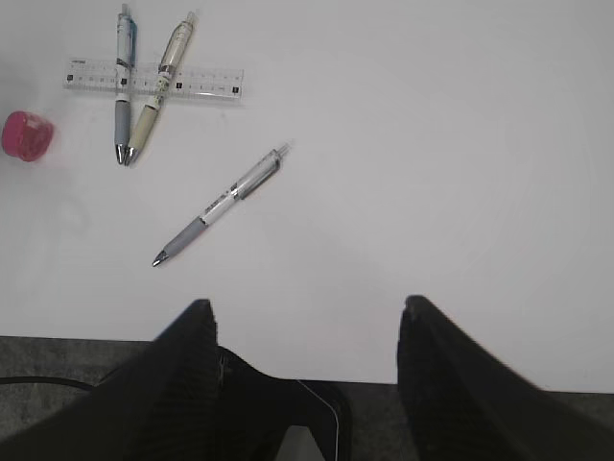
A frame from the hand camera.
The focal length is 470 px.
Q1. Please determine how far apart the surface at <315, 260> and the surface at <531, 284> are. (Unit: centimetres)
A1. 16.8 cm

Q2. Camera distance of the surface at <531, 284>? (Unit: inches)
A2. 14.4 in

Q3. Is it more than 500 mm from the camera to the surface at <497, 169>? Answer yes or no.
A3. no

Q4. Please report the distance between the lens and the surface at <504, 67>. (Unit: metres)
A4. 0.394 m

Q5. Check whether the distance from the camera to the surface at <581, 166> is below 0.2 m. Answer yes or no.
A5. no

